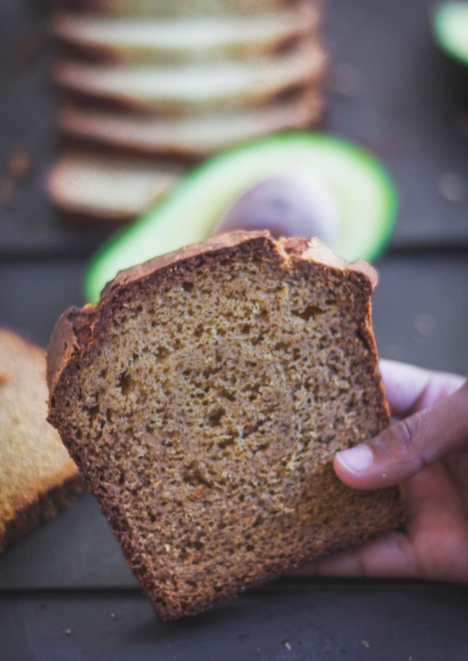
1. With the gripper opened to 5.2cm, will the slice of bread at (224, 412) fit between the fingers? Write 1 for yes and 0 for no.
0
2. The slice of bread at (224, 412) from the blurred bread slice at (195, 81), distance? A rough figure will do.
23cm
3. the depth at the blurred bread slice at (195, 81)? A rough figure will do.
50cm
